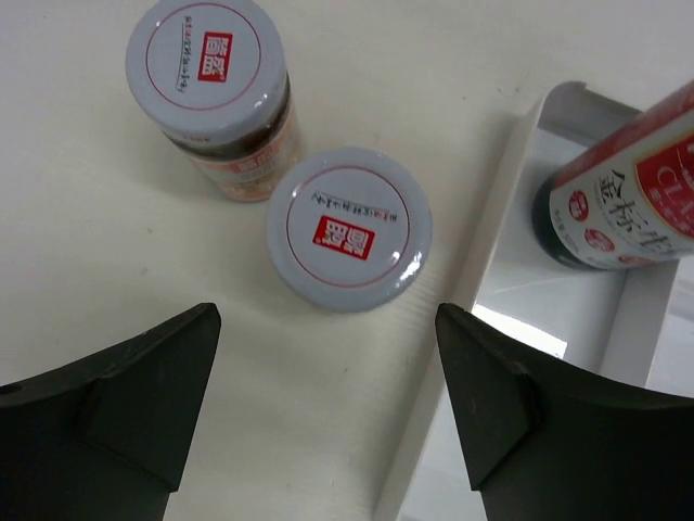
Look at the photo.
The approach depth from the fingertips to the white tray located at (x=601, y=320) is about 4.7 cm.
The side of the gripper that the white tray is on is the right.
